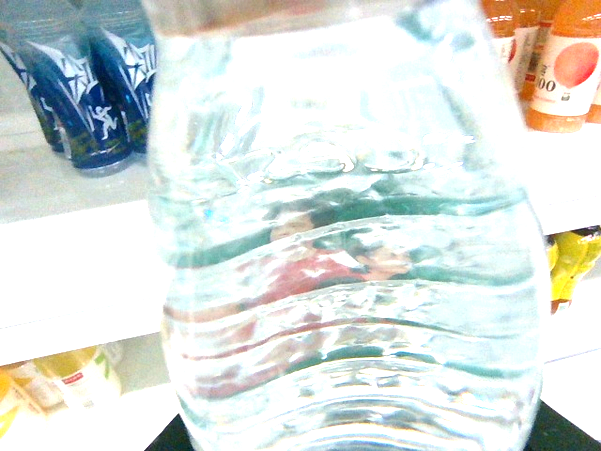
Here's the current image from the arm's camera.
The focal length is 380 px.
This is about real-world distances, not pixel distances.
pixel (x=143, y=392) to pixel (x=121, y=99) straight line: 406 mm
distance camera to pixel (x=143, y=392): 547 mm
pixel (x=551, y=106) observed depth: 438 mm
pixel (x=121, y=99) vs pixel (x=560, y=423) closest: pixel (x=560, y=423)
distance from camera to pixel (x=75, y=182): 443 mm
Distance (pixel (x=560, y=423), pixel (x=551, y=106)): 482 mm
